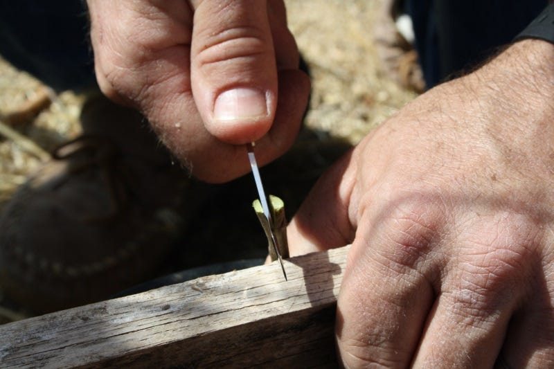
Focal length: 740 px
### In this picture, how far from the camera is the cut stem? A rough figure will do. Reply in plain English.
The camera is 22 centimeters from the cut stem.

